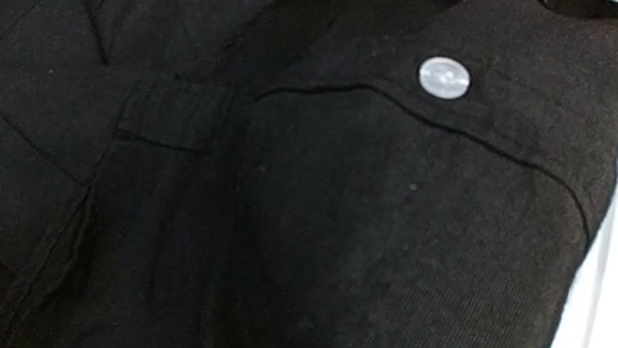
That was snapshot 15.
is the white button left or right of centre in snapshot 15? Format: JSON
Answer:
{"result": "right"}
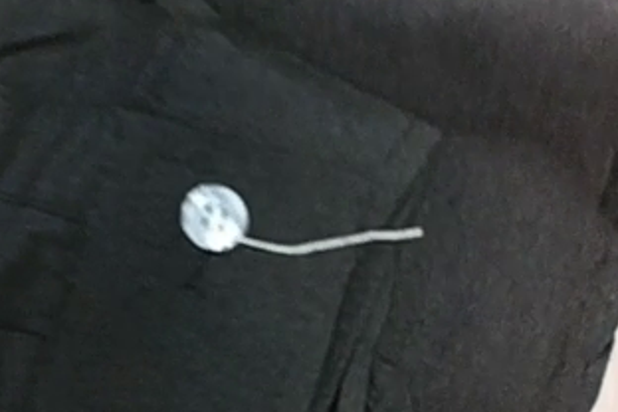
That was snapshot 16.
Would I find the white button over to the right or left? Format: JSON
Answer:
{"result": "left"}
